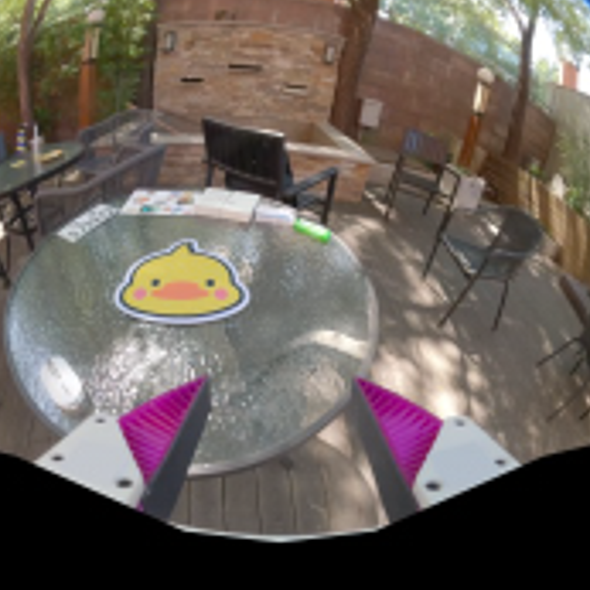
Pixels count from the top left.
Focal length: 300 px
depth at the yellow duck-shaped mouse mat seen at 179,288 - 0.52 m
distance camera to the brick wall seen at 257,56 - 3.03 m
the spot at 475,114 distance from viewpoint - 2.93 m
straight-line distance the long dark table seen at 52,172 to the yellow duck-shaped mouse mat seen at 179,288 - 1.05 m
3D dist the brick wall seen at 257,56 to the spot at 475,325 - 4.02 m
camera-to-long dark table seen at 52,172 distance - 0.88 m
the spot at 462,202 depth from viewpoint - 3.13 m
